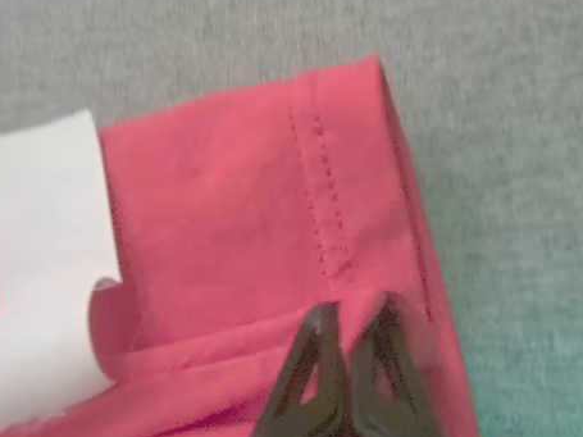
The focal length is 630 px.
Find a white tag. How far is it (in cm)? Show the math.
Pixel: (31, 271)
Edge pixels: (22, 423), (52, 121)
Size in the image = √((52 − 22)² + (423 − 121)²) = 303 px
Physical size ≈ 5.7 cm
Depth = focal length × physical size ÷ size in the image = 630 × 5.7 ÷ 303 = 11.9 cm
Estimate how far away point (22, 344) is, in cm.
10.4
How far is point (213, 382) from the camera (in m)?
0.11
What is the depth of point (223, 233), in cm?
11.6
